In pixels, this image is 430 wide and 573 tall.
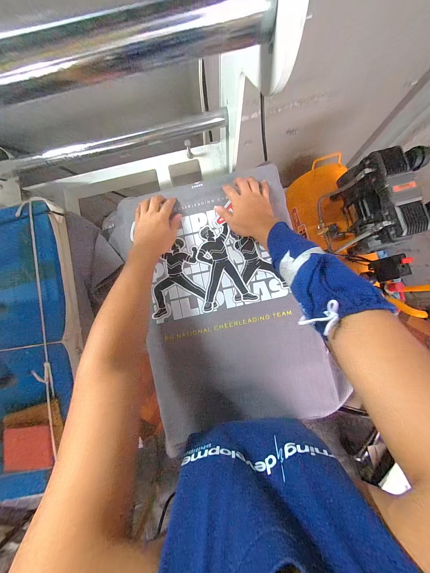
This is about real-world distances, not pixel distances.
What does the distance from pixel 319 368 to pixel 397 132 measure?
3.567 ft

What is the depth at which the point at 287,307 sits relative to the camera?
429 mm

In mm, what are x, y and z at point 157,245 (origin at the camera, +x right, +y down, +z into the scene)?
(-119, -85, 392)

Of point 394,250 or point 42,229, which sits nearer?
point 42,229

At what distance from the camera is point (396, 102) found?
2.463 ft

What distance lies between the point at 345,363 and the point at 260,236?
10.81 inches

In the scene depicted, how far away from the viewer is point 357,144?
914 millimetres

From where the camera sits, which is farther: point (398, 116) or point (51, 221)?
point (398, 116)

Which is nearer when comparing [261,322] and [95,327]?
[95,327]

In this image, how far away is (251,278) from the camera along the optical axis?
44.1cm

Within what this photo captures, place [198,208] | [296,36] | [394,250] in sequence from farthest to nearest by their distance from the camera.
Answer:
[394,250]
[198,208]
[296,36]

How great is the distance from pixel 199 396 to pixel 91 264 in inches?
17.20

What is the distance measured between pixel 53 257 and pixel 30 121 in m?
0.383

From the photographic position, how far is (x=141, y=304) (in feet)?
1.094

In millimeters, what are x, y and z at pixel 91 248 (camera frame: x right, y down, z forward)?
(-334, -103, 513)

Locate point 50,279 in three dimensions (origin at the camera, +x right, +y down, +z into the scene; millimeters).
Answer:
(-362, -15, 417)

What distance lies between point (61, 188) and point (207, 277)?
58.0 centimetres

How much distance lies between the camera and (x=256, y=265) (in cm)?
44.3

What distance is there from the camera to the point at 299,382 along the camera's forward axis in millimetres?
421

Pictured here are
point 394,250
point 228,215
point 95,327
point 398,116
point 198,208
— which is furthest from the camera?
point 394,250

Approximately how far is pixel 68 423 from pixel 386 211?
85.3 centimetres

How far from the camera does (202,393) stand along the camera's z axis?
0.428 m

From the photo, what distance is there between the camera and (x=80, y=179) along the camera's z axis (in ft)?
1.980
